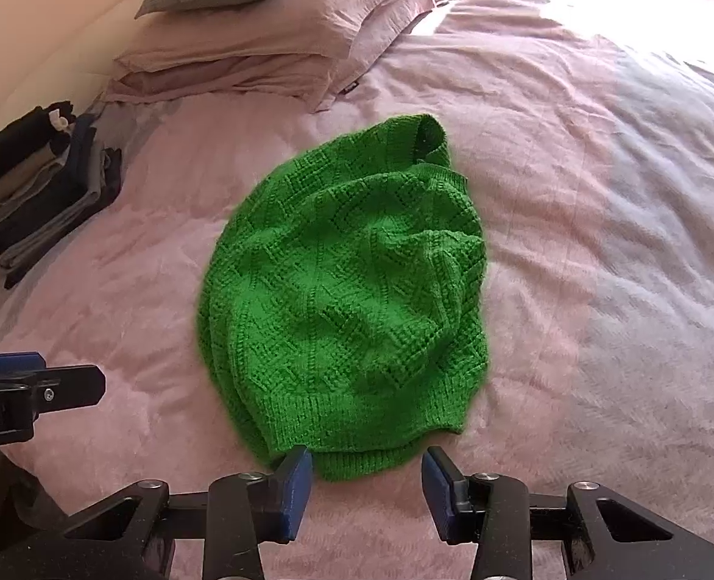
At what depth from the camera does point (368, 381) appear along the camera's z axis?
1.271 ft

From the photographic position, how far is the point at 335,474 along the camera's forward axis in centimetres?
38.0

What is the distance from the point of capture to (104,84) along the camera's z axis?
1.106m

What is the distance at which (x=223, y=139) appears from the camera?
0.793m

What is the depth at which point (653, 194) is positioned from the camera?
1.565 feet

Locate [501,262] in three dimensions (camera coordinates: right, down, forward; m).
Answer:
(0.160, -0.033, 0.494)

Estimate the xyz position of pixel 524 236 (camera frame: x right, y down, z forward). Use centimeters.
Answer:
(19.2, -6.6, 50.4)

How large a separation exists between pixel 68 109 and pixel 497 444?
91.0 centimetres

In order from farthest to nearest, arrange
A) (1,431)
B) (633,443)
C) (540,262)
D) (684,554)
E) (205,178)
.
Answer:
(205,178) > (540,262) > (633,443) > (1,431) > (684,554)

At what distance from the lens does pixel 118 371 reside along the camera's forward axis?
0.542 metres

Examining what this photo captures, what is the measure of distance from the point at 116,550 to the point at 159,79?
45.84 inches

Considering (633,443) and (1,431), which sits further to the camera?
(633,443)

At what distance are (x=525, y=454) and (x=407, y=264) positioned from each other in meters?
0.216

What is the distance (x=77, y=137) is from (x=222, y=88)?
322 mm

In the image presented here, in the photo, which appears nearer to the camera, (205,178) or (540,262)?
(540,262)

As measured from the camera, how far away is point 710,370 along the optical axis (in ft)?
1.090

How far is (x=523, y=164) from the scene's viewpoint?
1.822 ft

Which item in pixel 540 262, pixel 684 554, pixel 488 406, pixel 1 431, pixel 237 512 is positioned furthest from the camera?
pixel 540 262

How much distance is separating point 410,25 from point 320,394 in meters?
0.847

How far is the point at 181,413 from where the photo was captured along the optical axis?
1.531 feet

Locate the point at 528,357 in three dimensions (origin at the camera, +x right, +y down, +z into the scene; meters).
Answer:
(0.163, 0.061, 0.412)

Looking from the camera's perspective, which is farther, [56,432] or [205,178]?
[205,178]

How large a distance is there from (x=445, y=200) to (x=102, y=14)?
1.424 m
